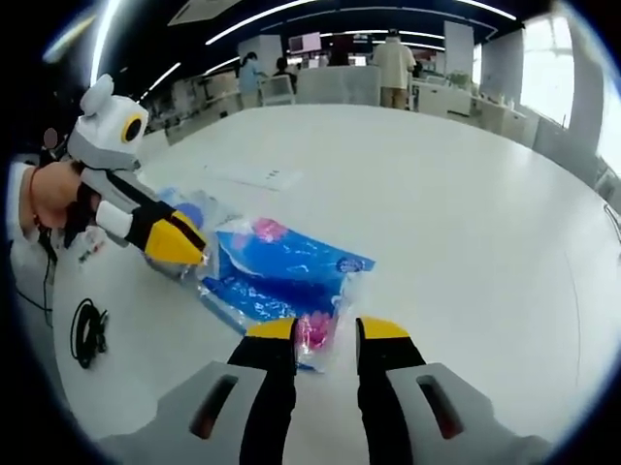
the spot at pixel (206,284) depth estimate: 16 centimetres
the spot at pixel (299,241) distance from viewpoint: 20 centimetres
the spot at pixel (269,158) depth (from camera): 37 centimetres
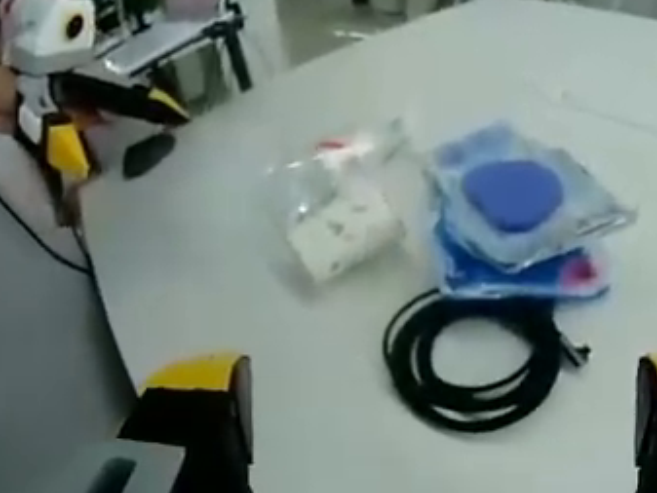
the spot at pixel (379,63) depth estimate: 70 centimetres
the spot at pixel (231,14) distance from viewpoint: 65 centimetres
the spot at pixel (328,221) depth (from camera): 31 centimetres
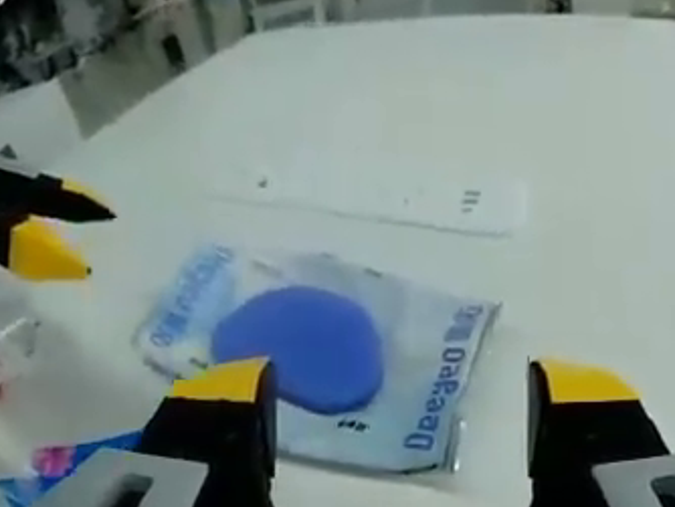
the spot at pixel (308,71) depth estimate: 64 centimetres
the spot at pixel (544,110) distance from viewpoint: 38 centimetres
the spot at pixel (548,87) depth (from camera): 42 centimetres
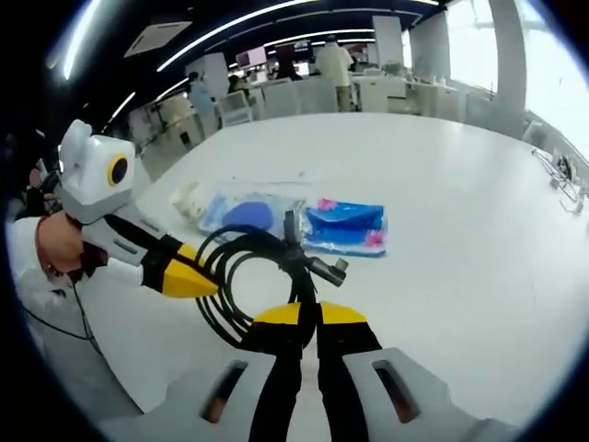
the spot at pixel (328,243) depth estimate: 29 centimetres
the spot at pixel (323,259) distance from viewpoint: 28 centimetres
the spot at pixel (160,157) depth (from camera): 372 centimetres
